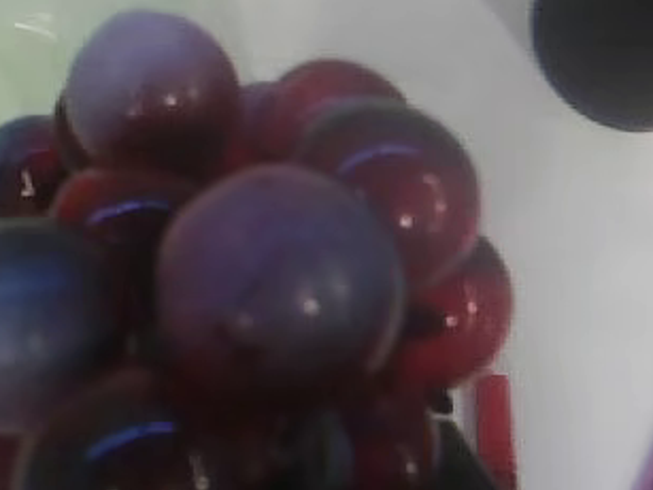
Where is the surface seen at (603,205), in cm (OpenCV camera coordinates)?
(10.5, -1.5, 39.8)

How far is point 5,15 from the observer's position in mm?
368

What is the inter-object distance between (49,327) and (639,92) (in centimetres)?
32.0

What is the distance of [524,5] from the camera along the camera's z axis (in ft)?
1.346

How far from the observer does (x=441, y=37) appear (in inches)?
15.82

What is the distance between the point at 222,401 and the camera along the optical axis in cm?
8.7

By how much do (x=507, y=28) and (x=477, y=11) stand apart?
0.044 feet

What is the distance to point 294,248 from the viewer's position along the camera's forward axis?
3.30 inches

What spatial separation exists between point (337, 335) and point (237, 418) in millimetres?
11

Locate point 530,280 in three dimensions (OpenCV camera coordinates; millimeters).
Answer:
(75, 13, 386)

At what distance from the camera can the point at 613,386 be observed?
383 mm

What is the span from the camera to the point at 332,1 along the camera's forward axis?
398 millimetres

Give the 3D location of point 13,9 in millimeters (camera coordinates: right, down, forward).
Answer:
(-110, -83, 368)

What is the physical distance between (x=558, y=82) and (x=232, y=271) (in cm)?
33.7

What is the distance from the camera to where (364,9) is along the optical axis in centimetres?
39.9

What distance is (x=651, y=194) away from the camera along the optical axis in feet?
1.319
